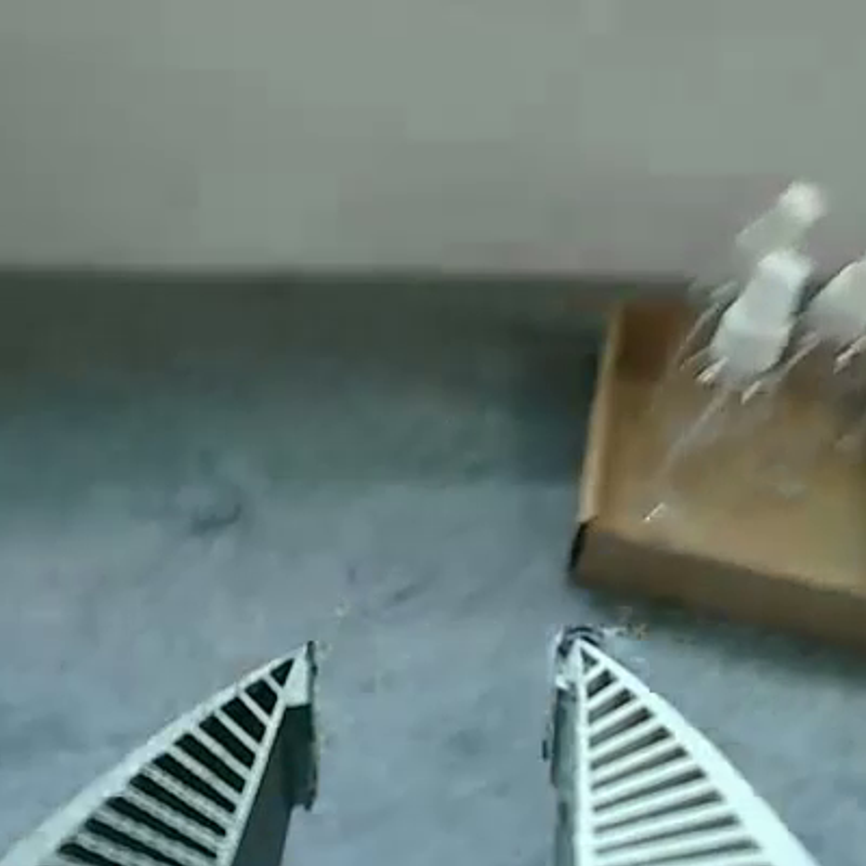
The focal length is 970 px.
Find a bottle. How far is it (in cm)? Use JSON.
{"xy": [730, 431], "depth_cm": 42.4}
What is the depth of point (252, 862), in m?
0.102
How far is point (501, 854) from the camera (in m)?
0.328
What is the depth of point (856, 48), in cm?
45.7
